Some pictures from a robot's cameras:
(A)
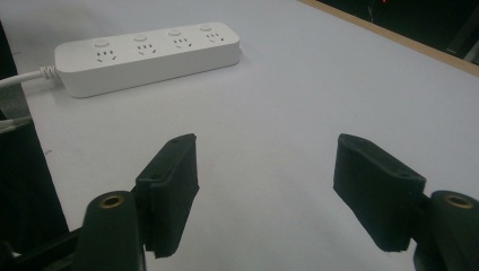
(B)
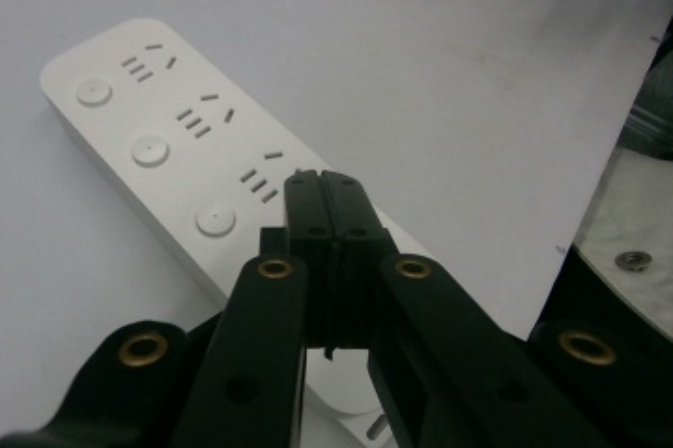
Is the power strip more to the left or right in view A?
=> left
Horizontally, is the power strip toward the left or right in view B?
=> left
